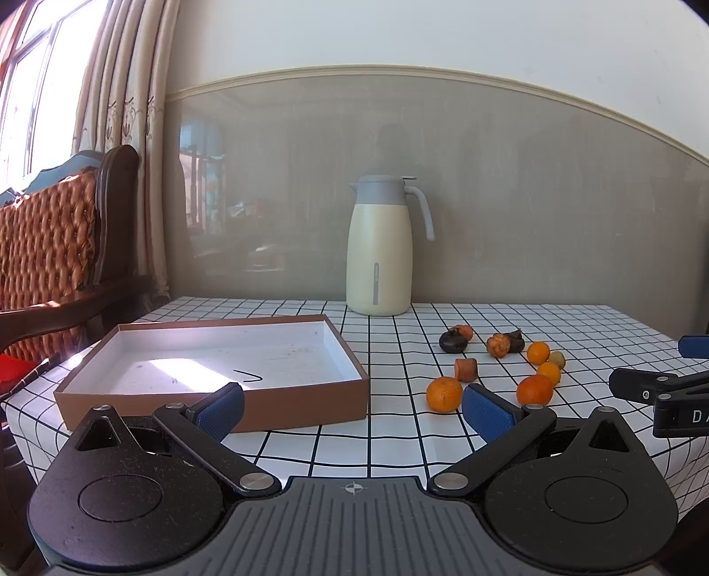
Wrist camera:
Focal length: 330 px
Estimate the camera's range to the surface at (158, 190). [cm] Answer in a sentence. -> Relative to the camera, the surface at (158, 190) sits at a depth of 71.1 centimetres.
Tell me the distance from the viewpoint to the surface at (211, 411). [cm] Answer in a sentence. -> The surface at (211, 411) sits 10.2 centimetres from the camera.
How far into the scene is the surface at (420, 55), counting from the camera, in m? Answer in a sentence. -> The surface at (420, 55) appears at a camera distance of 0.631 metres.
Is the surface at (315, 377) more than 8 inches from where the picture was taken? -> Yes
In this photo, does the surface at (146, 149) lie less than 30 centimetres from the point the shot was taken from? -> No
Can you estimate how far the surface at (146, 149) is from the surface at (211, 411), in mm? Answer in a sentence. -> The real-world distance between the surface at (211, 411) and the surface at (146, 149) is approximately 862 millimetres.
